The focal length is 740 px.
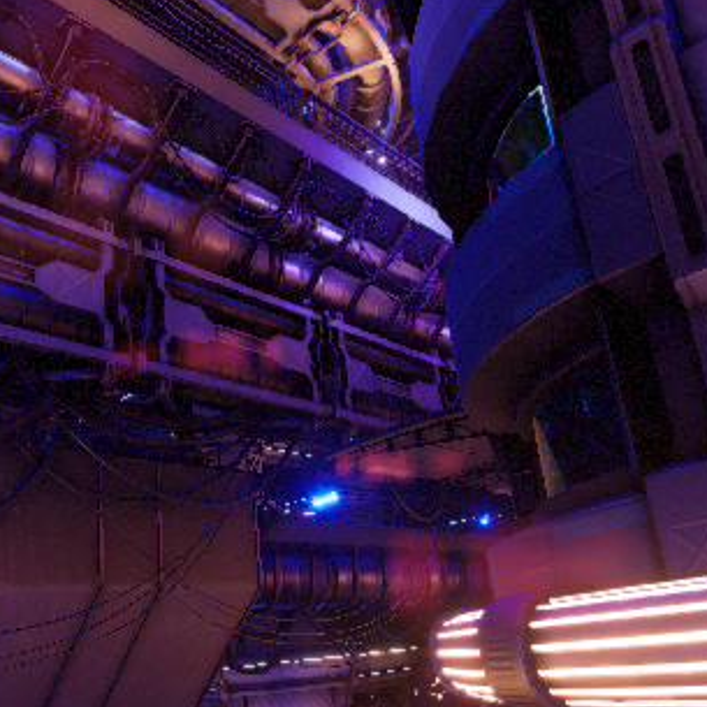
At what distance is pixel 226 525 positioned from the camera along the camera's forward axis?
1696 cm

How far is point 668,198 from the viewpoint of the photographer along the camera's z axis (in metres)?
5.45

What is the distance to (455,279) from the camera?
26.4 feet

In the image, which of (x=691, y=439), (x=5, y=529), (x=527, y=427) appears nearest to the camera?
(x=691, y=439)

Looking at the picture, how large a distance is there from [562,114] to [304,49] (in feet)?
50.1

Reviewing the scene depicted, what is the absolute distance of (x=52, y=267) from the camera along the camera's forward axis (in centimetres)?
1165

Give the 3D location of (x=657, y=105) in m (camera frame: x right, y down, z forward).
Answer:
(2.20, -1.77, 5.73)

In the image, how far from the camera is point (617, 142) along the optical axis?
586 centimetres

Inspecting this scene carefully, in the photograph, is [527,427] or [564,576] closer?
[564,576]

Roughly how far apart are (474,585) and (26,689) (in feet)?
59.7

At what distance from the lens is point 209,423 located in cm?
1422

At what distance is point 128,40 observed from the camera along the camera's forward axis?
11927 mm

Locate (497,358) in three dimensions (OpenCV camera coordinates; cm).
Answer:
(135, 8, 719)

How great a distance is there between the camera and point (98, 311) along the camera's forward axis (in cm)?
1202

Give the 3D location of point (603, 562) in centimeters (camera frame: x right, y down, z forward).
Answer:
(185, 158, 553)

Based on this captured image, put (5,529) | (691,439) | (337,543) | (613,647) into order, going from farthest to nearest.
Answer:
(337,543)
(5,529)
(691,439)
(613,647)

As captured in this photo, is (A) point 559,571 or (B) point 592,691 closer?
(B) point 592,691

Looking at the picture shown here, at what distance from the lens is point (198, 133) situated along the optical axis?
14010mm

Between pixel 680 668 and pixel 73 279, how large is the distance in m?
10.4

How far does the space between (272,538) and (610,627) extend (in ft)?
54.2

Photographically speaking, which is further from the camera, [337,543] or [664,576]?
[337,543]

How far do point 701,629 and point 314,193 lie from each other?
43.7 ft

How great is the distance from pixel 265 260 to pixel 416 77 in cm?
755
